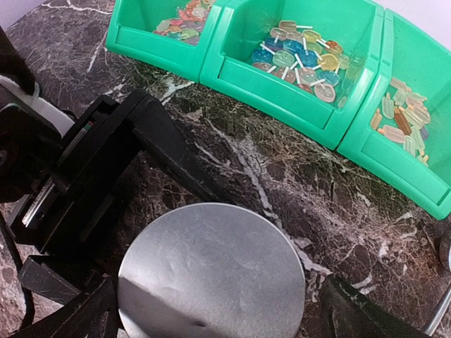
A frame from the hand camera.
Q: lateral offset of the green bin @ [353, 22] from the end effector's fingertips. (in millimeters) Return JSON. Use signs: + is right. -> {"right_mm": 152}
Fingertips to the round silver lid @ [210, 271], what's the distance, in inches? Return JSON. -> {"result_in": 0.4}
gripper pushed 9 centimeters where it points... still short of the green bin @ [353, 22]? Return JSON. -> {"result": true}
